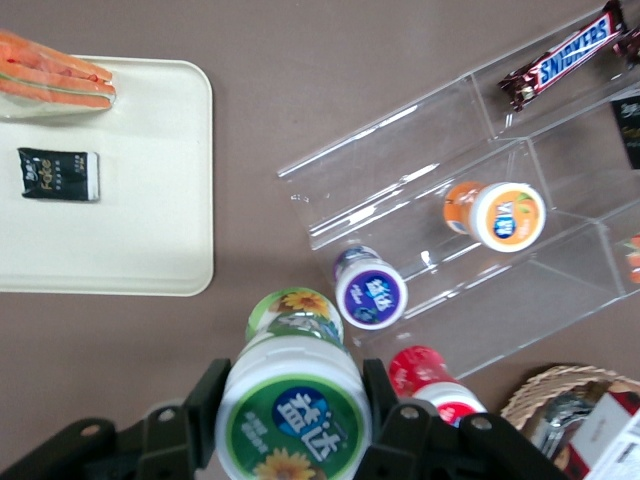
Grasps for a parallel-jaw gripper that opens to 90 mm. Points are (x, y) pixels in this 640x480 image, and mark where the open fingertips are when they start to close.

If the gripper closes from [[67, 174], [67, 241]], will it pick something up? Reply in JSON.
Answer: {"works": false, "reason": "finger_hits_object"}

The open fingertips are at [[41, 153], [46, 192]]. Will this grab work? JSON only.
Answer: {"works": false, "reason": "too_narrow"}

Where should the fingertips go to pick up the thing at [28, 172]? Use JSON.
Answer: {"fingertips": [[64, 141], [69, 208]]}

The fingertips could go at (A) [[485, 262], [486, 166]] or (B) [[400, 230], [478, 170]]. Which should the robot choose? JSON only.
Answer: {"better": "A", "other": "slips"}

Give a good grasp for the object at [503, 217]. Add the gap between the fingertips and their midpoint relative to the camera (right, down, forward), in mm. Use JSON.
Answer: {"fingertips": [[482, 258], [504, 170]], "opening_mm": 76, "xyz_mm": [143, -22, 326]}

